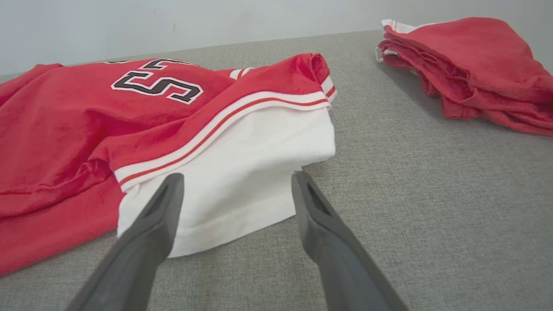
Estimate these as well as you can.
Operator: How far are pixel (522, 155) and pixel (541, 232) from each other?
(1) 104 millimetres
(2) 234 millimetres
(3) 156 millimetres
(4) 69 millimetres
Robot: 4
Operator: Calculate the distance from pixel (391, 274) to pixel (43, 288).
(1) 45 millimetres
(2) 205 millimetres
(3) 96 millimetres
(4) 439 millimetres
Robot: 2
Operator: Distance of pixel (43, 288) from the lens?
(1) 140 millimetres
(2) 83 millimetres
Robot: 1
